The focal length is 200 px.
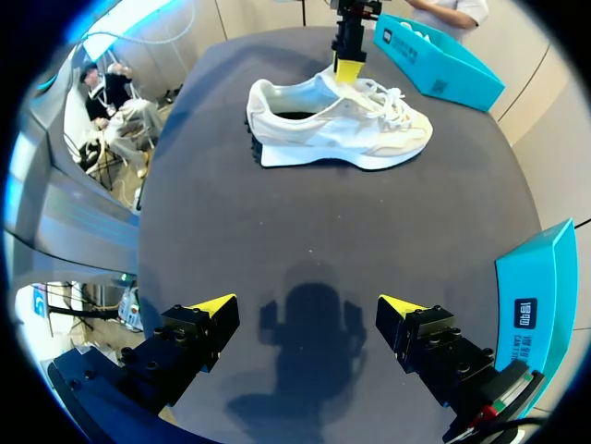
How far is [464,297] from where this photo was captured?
218 mm

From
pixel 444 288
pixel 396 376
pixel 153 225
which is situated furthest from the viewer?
pixel 153 225

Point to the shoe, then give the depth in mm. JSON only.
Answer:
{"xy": [337, 125], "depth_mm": 205}

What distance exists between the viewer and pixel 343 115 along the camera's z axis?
0.192 metres

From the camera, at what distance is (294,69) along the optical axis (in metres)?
0.361

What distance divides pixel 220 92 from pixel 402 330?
53.2 cm

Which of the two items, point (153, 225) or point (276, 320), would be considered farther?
point (153, 225)

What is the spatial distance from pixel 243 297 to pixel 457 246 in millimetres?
327

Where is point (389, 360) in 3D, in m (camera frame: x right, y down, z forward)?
(0.110, 0.181, 0.203)

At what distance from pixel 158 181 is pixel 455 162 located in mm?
577

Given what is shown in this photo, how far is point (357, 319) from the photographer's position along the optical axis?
0.727 ft

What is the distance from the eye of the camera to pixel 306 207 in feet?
0.860

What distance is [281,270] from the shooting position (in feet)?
0.790

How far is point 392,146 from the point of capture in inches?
9.32

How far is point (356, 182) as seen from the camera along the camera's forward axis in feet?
0.888

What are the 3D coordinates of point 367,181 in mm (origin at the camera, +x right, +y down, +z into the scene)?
(88, -67, 271)

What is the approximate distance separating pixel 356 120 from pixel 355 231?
14.1cm
